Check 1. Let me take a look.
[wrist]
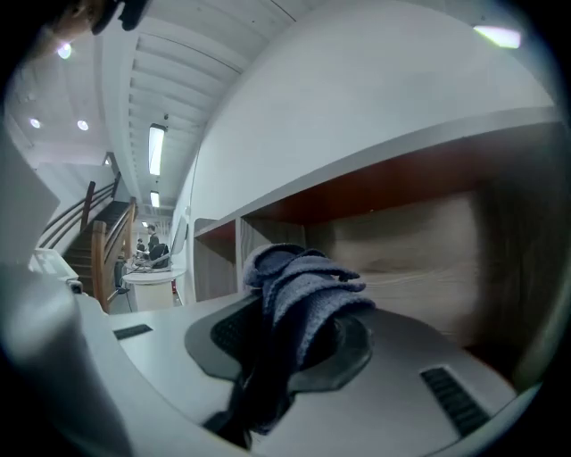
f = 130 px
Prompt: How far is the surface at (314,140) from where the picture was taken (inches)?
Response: 10.0

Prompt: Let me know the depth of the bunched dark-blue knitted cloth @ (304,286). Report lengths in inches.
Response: 3.1

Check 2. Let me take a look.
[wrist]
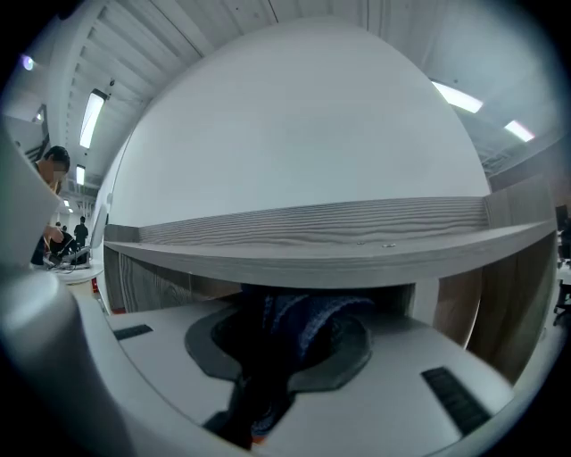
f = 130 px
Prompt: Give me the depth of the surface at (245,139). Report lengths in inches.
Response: 9.5

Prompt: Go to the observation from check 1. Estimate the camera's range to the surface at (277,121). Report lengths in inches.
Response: 14.0

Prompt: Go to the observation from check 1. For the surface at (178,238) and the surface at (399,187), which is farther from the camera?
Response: surface at (178,238)

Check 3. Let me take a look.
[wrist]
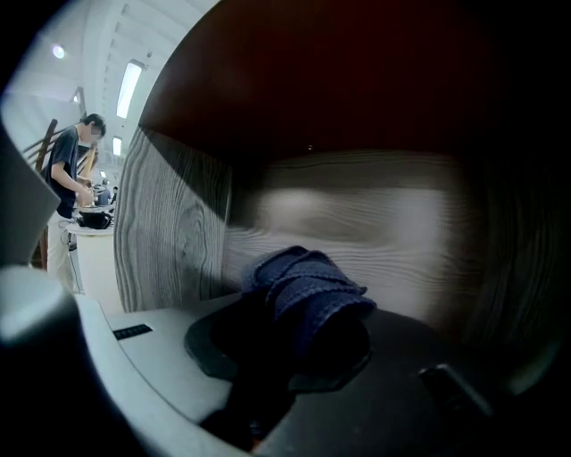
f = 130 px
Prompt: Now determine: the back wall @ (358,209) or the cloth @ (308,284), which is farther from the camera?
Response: back wall

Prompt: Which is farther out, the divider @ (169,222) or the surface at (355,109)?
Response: divider @ (169,222)

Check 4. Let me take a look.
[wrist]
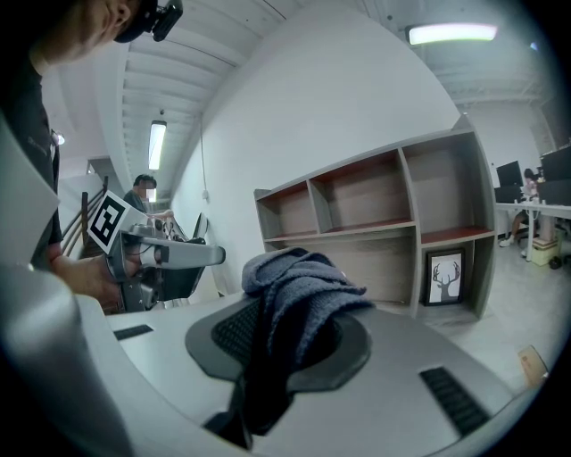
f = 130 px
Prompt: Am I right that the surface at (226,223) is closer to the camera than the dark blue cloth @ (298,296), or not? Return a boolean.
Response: False

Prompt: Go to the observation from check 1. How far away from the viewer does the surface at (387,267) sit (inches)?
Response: 6.1

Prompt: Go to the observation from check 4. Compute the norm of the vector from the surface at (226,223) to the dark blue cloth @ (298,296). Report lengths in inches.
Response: 49.3

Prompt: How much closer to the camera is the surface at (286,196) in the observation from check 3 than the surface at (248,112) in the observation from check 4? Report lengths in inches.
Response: 27.2

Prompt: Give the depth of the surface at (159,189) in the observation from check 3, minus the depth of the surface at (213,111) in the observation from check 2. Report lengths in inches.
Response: -7.5

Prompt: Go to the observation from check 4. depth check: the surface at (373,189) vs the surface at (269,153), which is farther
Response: surface at (269,153)

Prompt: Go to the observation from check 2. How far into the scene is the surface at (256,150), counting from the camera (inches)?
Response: 8.9

